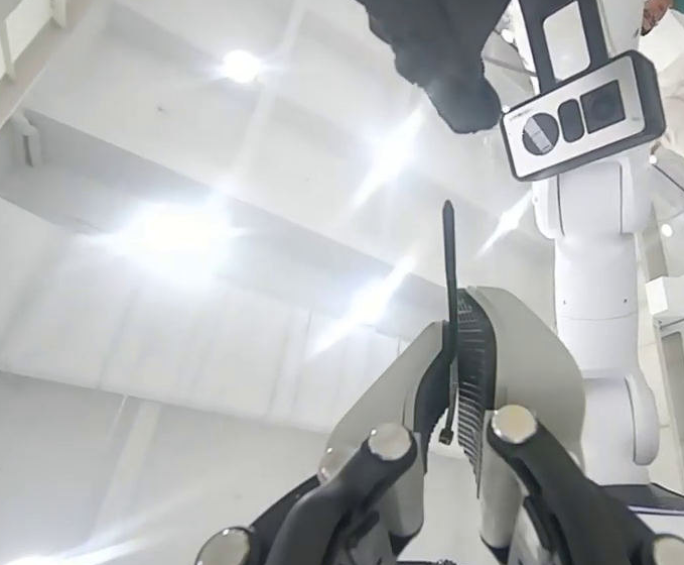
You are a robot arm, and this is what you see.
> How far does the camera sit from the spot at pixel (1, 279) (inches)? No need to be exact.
around 184 inches
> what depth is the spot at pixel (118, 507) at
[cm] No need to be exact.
around 433 centimetres
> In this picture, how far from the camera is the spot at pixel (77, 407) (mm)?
around 4501 millimetres
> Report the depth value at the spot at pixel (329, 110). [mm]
around 6047 millimetres
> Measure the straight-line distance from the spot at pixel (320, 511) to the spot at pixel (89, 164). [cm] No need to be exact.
around 610 centimetres
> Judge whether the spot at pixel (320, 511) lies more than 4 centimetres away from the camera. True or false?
true
